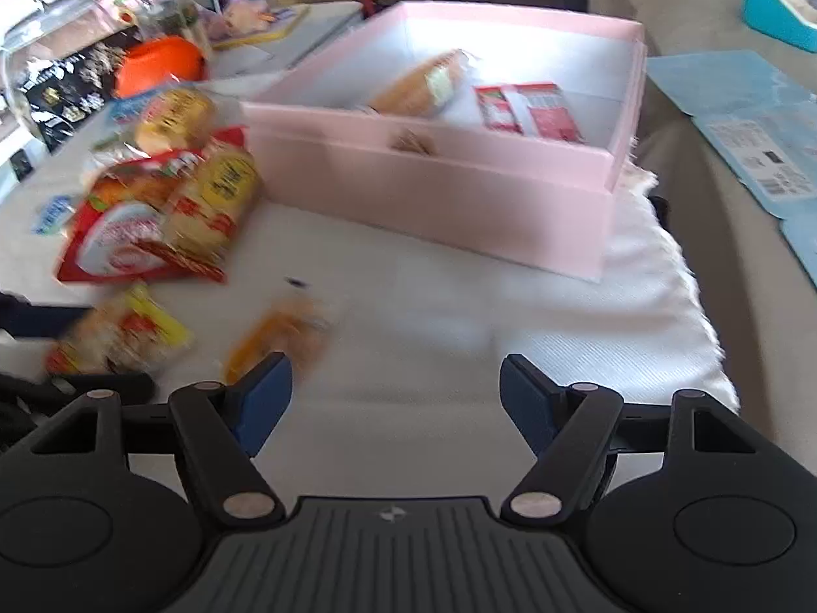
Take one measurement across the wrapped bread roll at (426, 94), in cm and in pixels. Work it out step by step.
Real size ≈ 3.8 cm
Opposite edges: (410, 70), (439, 113)
Size in the image = sqrt((439 - 410)^2 + (113 - 70)^2) = 52 px
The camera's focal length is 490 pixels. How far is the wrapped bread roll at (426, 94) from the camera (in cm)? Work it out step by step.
Depth = focal length * real size / size in the image = 490 * 3.8 / 52 = 35.8 cm
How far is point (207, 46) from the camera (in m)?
0.863
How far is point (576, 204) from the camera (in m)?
0.189
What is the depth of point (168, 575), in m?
0.040
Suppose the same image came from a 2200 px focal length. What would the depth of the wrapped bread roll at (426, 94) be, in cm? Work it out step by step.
Depth = focal length * real size / size in the image = 2200 * 3.8 / 52 = 160.8 cm
